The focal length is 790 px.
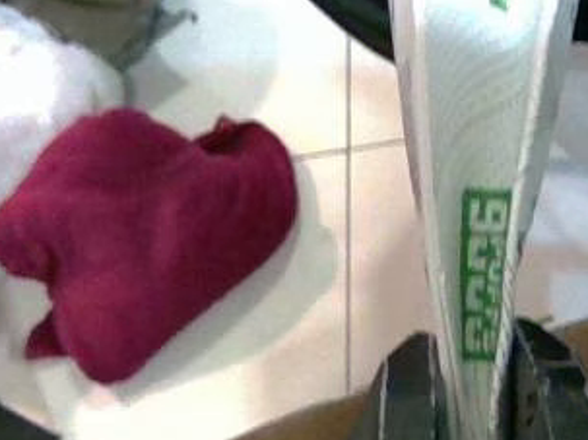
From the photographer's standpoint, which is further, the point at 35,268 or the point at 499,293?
the point at 35,268

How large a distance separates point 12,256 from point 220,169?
25.2 cm

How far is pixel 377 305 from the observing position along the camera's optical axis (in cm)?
91.2

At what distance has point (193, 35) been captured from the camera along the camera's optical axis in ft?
4.17

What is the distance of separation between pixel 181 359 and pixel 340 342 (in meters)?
0.19

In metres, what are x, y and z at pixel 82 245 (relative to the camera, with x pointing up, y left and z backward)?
(-0.029, 0.229, -0.918)

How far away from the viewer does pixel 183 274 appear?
3.021ft

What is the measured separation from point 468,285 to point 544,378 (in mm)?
12

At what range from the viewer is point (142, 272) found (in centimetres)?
91.3

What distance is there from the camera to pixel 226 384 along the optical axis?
0.92 metres

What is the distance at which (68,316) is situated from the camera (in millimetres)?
945

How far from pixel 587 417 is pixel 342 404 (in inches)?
13.18

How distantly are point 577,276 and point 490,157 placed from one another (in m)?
0.83

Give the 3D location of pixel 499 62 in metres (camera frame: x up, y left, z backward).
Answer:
(0.015, -0.020, -0.074)

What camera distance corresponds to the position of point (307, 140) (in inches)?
42.64

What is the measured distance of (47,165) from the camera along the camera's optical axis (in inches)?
36.21

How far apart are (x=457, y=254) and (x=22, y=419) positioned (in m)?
0.90

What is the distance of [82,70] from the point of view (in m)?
1.01

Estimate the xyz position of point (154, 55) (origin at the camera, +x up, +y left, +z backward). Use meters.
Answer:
(0.249, 0.207, -1.270)
